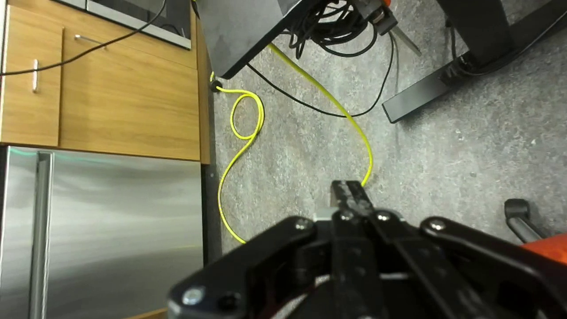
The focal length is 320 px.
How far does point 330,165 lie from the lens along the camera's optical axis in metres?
1.195

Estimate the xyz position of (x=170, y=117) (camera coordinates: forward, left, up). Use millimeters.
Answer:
(1473, 517, 192)

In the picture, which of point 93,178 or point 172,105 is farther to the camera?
point 172,105

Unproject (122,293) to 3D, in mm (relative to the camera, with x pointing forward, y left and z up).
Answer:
(1177, 589, -482)

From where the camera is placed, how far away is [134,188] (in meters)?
1.283

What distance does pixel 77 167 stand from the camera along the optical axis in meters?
1.141

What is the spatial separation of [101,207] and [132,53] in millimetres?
659

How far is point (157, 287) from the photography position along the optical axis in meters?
1.280

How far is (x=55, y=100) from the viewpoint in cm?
112.1

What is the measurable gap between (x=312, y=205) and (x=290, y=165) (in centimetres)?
19.3

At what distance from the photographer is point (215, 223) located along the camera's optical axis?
1595 millimetres

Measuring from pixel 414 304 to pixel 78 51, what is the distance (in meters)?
1.453

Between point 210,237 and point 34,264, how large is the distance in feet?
2.350

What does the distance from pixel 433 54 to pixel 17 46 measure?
1.328 m

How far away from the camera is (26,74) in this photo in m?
1.068

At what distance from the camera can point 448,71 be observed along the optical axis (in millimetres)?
883

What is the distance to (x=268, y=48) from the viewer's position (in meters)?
1.443

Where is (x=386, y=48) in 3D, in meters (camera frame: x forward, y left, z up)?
(1.085, -0.339, 0.374)

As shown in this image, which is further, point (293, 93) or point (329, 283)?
point (293, 93)

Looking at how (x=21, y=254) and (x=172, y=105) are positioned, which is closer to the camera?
(x=21, y=254)

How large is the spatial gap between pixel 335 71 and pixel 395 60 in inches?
9.12

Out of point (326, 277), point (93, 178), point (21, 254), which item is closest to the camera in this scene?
point (326, 277)

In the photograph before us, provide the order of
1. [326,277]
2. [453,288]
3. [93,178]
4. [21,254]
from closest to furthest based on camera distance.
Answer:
[453,288], [326,277], [21,254], [93,178]
